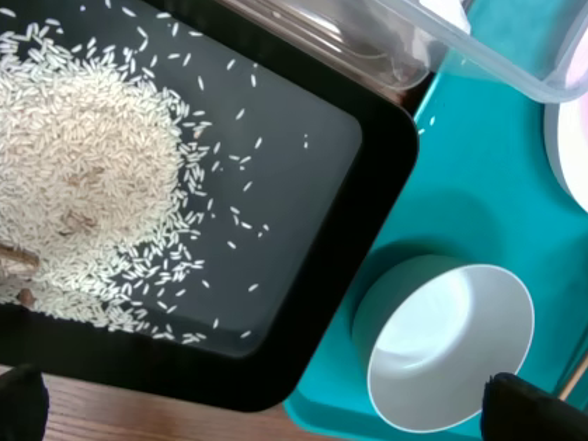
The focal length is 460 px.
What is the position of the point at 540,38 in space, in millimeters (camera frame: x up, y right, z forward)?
(82, 111, 213)

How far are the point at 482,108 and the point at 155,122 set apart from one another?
20.2cm

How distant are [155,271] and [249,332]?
0.07 metres

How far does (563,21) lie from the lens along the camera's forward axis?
206 millimetres

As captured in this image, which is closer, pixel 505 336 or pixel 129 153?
pixel 129 153

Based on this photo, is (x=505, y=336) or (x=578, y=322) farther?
(x=578, y=322)

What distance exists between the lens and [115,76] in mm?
215

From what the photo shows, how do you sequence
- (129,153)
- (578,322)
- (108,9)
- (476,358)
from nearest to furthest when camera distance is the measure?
(108,9) → (129,153) → (476,358) → (578,322)

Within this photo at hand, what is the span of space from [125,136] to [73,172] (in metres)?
0.03

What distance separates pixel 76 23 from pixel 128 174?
73 millimetres

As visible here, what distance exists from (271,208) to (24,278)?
13.8cm

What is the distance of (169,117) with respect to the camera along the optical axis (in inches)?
9.05

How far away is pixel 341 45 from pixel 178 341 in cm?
19.5

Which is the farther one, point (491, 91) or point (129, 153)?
point (491, 91)

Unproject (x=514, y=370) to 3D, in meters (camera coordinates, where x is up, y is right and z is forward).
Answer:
(-0.101, 0.147, 0.312)

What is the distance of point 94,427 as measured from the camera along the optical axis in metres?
0.27

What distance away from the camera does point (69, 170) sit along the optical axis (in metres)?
0.22

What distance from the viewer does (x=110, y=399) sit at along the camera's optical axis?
0.27 m

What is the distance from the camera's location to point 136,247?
245 millimetres

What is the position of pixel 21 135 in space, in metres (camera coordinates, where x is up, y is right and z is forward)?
(0.040, -0.129, 0.207)

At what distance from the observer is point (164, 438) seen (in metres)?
0.29

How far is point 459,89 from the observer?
286 millimetres

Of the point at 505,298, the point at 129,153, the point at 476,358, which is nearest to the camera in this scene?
the point at 129,153
